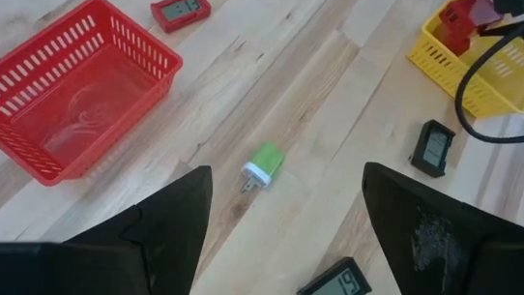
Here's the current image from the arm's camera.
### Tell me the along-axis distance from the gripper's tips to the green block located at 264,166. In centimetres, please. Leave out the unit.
17.3

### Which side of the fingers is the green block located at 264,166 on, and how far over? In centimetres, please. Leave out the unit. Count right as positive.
-1.0

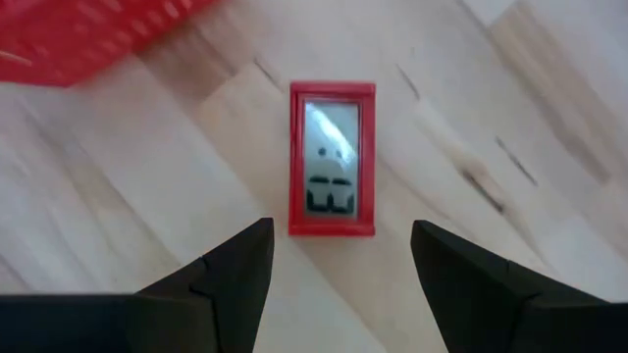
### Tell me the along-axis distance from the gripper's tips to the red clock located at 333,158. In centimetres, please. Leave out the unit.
3.4

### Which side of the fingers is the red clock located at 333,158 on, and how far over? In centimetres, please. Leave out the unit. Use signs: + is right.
-0.3

